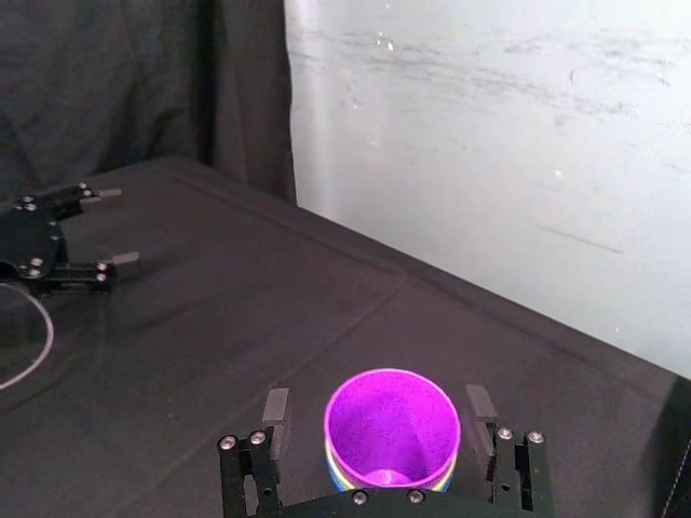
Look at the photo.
Prompt: Estimate the camera's range to pixel (336, 301).
Response: 43.9cm

Prompt: Tell me how far it is between pixel (336, 301) and pixel (438, 356).
Response: 12.1cm

Prompt: In this picture, how far from the camera is pixel (220, 38)?
Response: 74.9cm

Prompt: Quick one: the purple cup at (390, 424) nearer the lens than pixel (302, 325)? Yes or no?
Response: yes

